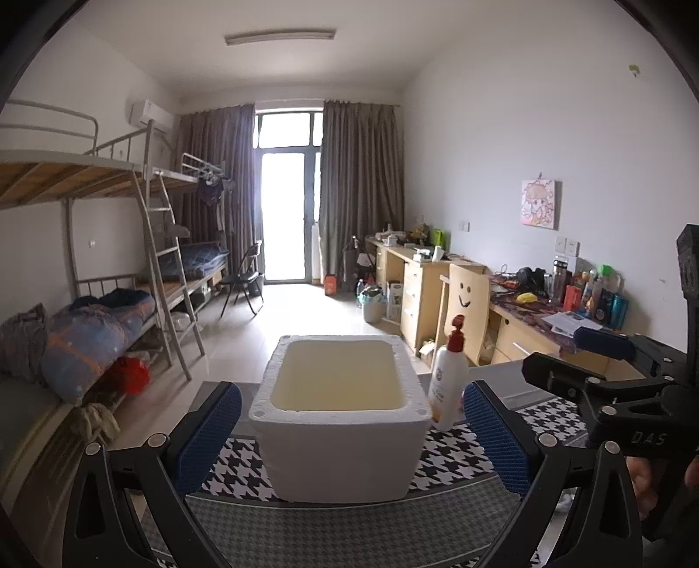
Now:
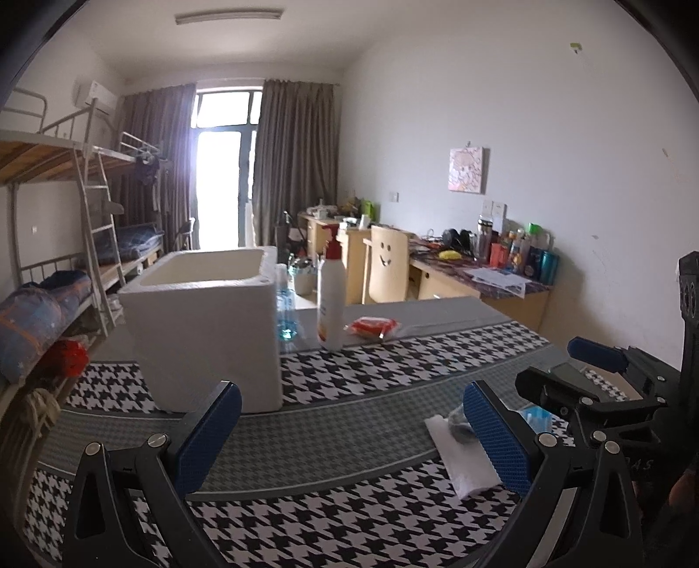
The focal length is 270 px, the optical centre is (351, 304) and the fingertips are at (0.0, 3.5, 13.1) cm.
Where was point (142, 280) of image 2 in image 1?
[271, 393]
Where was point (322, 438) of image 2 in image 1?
[442, 523]
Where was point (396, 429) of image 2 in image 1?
[500, 510]
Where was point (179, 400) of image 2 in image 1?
[304, 494]
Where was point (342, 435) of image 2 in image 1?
[458, 519]
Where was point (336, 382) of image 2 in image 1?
[449, 466]
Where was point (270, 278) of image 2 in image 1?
[425, 406]
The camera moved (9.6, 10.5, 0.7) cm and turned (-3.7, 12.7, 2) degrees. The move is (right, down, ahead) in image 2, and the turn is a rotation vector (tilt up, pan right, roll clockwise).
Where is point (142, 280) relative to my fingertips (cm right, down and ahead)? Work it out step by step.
Same point in image 1: (271, 393)
Lens distortion: too large to triangulate
Depth ≈ 22.8 cm
Right of the camera ≈ -22.8 cm
Down from the camera ≈ -2.6 cm
From the fingertips = (right, down, depth) − fingertips = (-22.8, -2.6, 22.8) − (0.0, 3.5, 13.1) = (-22.8, -6.1, 9.7) cm
Between the fingers? no
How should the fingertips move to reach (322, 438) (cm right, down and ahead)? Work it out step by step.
Same point in image 1: (442, 523)
Lens distortion: too large to triangulate
Depth ≈ 26.6 cm
Right of the camera ≈ -3.2 cm
Down from the camera ≈ 14.6 cm
From the fingertips = (right, down, depth) − fingertips = (-3.2, 14.6, 26.6) − (0.0, 3.5, 13.1) = (-3.2, 11.1, 13.5) cm
Between the fingers? no
